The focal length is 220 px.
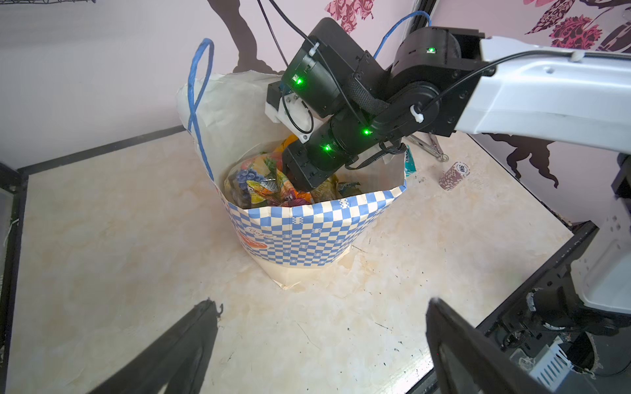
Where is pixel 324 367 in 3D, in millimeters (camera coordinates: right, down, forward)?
(10, 285, 373)

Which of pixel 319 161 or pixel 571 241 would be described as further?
pixel 571 241

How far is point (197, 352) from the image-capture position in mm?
83

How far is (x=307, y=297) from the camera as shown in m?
0.425

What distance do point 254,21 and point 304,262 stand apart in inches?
21.75

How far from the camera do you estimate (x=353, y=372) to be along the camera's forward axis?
0.375 metres

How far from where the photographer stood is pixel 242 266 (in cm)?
44.0

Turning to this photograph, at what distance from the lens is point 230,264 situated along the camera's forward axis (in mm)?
439

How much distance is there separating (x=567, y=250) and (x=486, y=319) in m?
0.308

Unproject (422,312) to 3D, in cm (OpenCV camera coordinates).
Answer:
(20.6, 22.9, 43.3)

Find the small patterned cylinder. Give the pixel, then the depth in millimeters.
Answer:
(455,174), 551 millimeters

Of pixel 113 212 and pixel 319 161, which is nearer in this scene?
pixel 319 161

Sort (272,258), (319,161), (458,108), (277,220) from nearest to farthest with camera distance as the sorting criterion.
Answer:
(458,108) → (277,220) → (319,161) → (272,258)

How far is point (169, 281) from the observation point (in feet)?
1.353

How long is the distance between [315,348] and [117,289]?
0.371 metres

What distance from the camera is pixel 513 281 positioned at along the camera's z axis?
0.485 m

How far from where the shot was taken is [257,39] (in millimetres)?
578

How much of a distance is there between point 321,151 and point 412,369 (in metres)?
0.392
